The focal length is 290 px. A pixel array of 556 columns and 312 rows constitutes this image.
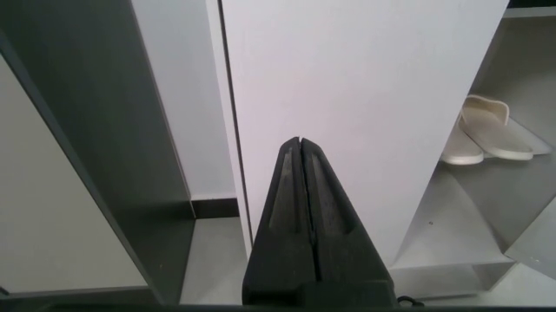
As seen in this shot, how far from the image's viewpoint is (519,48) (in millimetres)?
542

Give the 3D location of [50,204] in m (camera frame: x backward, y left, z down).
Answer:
(-0.390, 0.313, 0.062)

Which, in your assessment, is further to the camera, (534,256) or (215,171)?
(215,171)

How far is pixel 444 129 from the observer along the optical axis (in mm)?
351

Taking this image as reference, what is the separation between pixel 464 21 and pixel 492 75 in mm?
447

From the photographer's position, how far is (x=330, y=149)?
35.8cm

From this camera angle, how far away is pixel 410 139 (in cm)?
35.6

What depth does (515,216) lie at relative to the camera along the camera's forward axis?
0.557 m

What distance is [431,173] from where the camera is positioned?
400 millimetres

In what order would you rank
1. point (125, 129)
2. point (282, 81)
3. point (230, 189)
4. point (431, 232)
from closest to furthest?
point (282, 81)
point (125, 129)
point (431, 232)
point (230, 189)

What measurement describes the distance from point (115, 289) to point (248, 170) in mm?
407

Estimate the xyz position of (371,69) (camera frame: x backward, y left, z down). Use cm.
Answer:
(-29.3, -9.7, -9.4)

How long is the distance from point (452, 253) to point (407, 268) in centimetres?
10.4

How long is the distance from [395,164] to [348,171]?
6.4 centimetres

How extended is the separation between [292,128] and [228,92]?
8.5 centimetres

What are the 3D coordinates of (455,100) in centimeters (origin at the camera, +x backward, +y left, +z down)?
(-32.5, -20.5, -7.0)

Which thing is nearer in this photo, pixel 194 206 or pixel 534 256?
pixel 534 256

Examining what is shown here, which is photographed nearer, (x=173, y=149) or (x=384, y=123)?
(x=384, y=123)

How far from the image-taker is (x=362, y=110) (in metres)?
0.324

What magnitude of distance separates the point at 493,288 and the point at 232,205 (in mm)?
679

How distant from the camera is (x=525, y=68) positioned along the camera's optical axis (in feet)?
1.739

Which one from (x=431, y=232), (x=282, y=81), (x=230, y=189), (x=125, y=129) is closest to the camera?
(x=282, y=81)

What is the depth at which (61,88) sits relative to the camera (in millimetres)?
326
